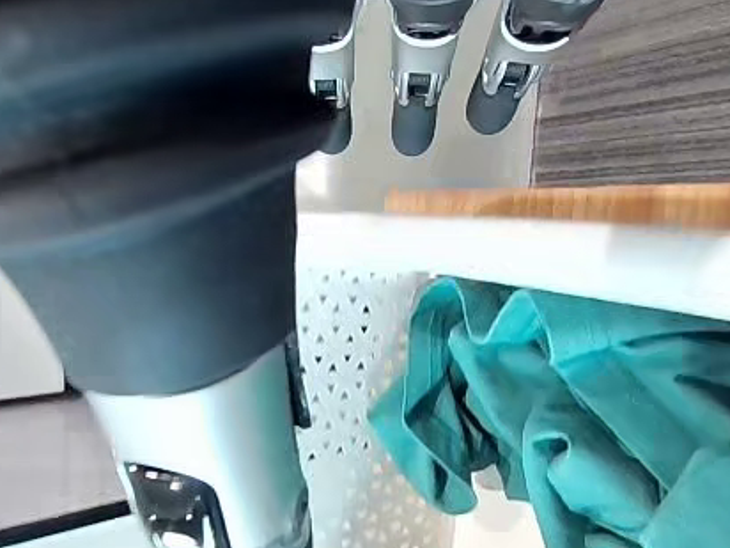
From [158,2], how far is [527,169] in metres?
0.779

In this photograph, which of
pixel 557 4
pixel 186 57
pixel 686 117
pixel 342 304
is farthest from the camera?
pixel 686 117

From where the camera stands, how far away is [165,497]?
0.064 meters

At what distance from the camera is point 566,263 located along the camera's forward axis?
0.127m

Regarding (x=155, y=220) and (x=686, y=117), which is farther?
(x=686, y=117)

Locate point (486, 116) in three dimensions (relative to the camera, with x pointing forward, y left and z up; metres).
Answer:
(0.184, -0.040, 0.053)

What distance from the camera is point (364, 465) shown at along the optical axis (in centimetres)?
24.9

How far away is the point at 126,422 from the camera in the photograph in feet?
0.194

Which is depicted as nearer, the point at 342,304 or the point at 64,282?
the point at 64,282

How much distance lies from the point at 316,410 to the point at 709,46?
2.038ft

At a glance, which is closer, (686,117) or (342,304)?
(342,304)

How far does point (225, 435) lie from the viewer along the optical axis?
6.1 cm

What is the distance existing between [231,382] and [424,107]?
0.149m

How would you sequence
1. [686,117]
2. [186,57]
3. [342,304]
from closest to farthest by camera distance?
[186,57] < [342,304] < [686,117]

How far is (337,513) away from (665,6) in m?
0.672

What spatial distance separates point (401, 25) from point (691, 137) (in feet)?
1.971

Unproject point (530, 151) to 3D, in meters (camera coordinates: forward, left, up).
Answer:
(0.779, -0.230, 0.172)

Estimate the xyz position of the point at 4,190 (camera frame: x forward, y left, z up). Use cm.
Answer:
(4.4, 3.1, 0.7)

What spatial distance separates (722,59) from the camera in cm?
60.1

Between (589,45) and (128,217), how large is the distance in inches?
31.01

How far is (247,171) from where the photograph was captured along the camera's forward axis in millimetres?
50

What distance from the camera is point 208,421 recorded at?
0.059 m

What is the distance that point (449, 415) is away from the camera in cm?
22.9
